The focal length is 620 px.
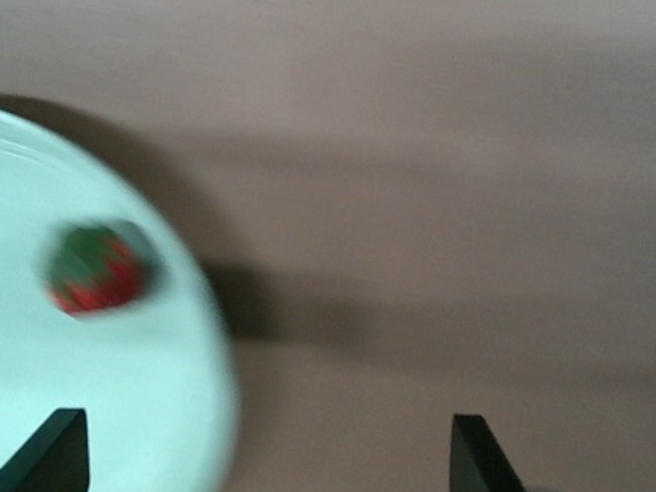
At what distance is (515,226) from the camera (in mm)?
213

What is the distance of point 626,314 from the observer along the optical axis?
22.1cm

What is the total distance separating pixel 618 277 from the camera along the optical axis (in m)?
0.217

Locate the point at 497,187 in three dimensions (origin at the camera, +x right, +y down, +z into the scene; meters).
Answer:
(0.057, -0.020, 0.209)

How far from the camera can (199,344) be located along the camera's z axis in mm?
227

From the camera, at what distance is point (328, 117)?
20.4 cm

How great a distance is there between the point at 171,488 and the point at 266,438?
1.65 inches

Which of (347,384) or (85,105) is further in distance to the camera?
(347,384)

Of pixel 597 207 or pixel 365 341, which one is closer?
pixel 597 207

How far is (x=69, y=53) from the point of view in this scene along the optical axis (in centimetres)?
20.2

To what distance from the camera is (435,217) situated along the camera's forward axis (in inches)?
8.41

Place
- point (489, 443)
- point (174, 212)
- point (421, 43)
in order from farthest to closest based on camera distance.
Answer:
point (174, 212), point (421, 43), point (489, 443)

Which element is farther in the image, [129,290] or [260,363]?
[260,363]

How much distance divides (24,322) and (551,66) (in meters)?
0.210

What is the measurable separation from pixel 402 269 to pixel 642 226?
0.082m

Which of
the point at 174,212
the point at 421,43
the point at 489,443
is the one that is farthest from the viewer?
the point at 174,212

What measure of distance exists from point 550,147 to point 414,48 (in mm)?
55

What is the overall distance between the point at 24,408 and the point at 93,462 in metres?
0.035

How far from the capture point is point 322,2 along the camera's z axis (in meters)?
0.192

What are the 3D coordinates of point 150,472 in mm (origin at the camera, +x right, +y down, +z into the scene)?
(-71, 90, 249)

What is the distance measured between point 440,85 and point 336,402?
124mm

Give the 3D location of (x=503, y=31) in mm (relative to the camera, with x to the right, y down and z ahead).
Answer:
(55, -67, 191)

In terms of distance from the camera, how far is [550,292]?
0.722ft
